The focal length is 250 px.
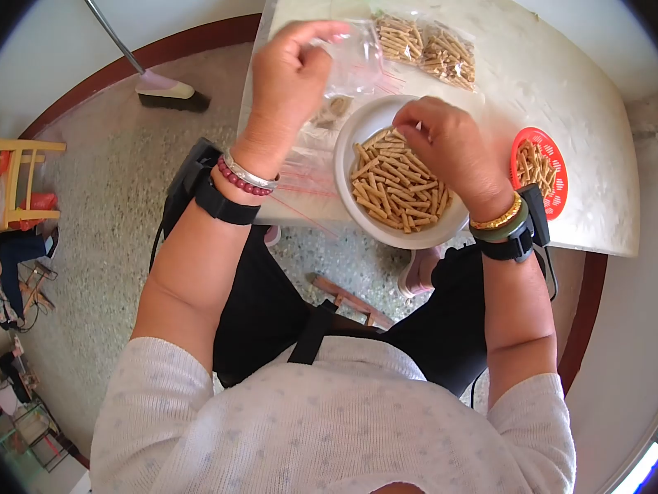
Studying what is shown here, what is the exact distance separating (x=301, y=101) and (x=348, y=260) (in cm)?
66.3

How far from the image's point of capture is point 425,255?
0.71m

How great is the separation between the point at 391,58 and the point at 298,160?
0.769 ft

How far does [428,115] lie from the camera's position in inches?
7.96

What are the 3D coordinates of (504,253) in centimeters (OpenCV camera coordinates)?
(17.5, 0.5, 20.9)

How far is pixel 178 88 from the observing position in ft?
2.00

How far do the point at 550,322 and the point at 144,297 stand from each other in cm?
46.7

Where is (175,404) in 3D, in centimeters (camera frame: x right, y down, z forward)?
(-11.2, 11.3, 13.2)

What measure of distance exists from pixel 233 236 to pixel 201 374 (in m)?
0.14

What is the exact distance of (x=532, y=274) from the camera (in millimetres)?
204

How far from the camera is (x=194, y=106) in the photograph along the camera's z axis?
713 millimetres

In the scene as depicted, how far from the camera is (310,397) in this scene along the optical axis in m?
0.20

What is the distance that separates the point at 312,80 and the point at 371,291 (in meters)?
0.73

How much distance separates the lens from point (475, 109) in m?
0.34

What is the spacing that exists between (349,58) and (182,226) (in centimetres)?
23.8

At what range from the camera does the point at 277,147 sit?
0.19m

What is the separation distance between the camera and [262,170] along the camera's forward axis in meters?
0.20

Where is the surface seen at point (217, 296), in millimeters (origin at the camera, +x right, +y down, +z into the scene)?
(-123, 54, 255)
